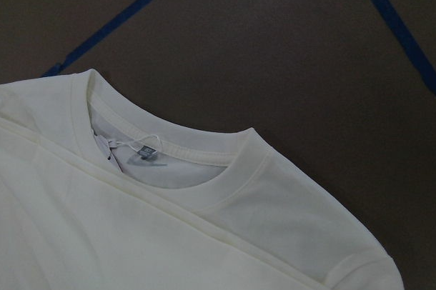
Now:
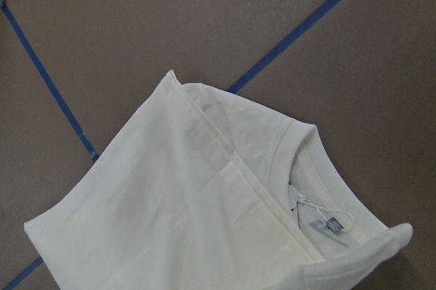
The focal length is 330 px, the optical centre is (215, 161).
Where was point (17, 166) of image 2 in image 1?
out of view
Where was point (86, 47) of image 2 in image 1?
out of view
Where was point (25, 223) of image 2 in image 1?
out of view
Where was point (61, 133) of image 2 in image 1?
out of view
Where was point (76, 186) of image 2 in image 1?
out of view
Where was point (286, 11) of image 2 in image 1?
out of view
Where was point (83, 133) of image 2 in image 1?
out of view
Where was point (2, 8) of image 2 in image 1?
out of view
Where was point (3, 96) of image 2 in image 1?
out of view
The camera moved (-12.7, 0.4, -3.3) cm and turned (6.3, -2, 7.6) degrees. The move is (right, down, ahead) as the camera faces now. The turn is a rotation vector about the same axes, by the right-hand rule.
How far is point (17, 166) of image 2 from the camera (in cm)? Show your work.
In image 1: out of view, so can't triangulate
Estimated depth ≈ 46.5 cm
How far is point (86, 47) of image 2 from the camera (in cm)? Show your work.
In image 1: out of view, so can't triangulate
Estimated depth ≈ 43.7 cm
